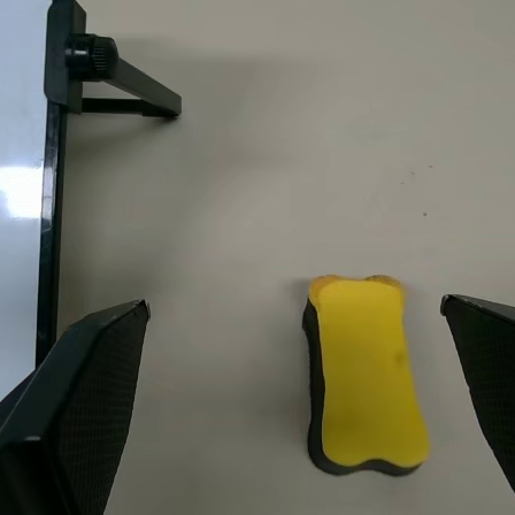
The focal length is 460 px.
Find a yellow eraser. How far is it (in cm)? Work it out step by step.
Location: (366, 425)
Endpoints: (362, 279), (369, 469)
Apparent size = √((369 - 362)² + (469 - 279)²) = 190 px
Actual size ≈ 7.5 cm
Depth = focal length · actual size / apparent size = 460 · 7.5 / 190 = 18.2 cm
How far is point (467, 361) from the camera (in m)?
0.092
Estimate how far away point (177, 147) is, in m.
0.220
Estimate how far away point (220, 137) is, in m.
0.224
